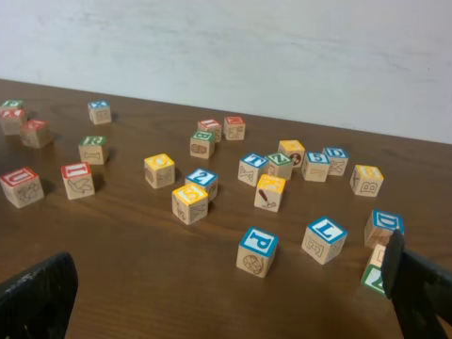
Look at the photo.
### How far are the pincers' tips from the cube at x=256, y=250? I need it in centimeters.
The fingertips are 19.0 centimeters from the cube at x=256, y=250.

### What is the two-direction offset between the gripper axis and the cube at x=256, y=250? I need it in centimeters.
To line the gripper up with the cube at x=256, y=250 in its own frame, it should move 2.5 centimeters to the right and 11.3 centimeters down.

